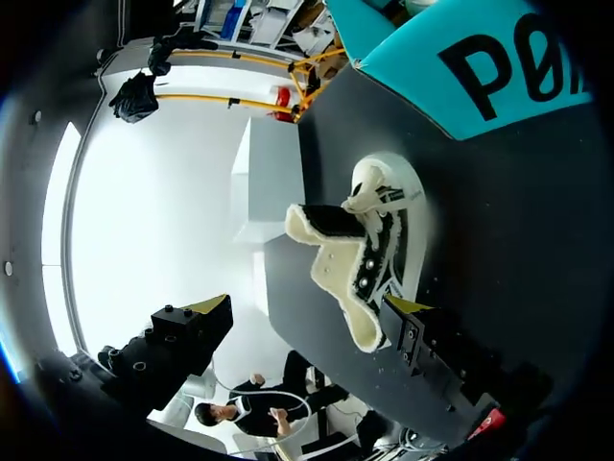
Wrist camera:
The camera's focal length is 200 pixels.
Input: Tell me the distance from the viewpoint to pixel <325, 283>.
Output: Estimated at 24.4 centimetres.
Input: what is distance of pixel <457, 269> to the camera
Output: The depth is 17.2 centimetres.
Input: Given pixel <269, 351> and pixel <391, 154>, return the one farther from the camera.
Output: I'd go with pixel <269, 351>.
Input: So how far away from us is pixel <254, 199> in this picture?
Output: Somewhere near 43.3 centimetres.
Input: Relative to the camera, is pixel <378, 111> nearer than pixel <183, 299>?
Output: Yes
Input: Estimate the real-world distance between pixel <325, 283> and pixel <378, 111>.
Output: Straight line: 26.7 centimetres.
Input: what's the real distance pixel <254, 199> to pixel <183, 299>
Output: Looks like 138.6 centimetres.
